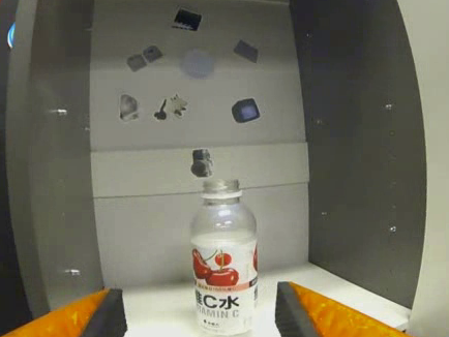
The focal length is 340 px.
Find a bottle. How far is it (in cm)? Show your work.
Position in the image: (222, 232)
Opposite edges: (192, 264), (257, 262)
Size in pixels = √((257 - 192)² + (264 - 262)²) = 65 px
True size ≈ 6.5 cm
Depth = focal length × true size / size in pixels = 340 × 6.5 / 65 = 34.0 cm
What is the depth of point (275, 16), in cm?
63.9
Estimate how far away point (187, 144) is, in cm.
58.9
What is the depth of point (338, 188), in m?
0.51
